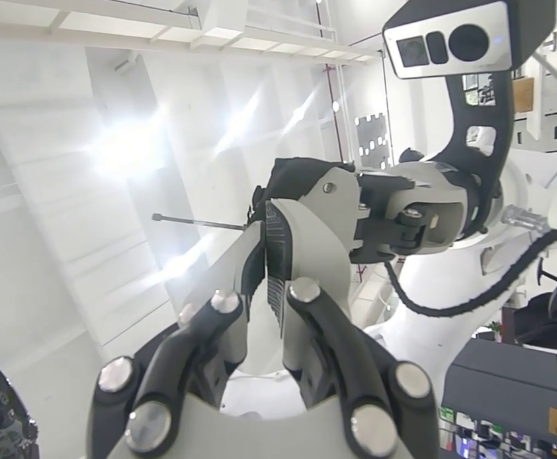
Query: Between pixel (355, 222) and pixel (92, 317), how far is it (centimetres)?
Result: around 529.8 centimetres
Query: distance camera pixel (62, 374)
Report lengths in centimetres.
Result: around 422.2 centimetres
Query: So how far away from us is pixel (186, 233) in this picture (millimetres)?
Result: around 5211 millimetres
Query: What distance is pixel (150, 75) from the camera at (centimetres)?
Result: around 470.4 centimetres
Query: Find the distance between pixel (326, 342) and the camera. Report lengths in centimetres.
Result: around 7.8 centimetres
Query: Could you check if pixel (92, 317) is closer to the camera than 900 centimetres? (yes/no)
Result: yes
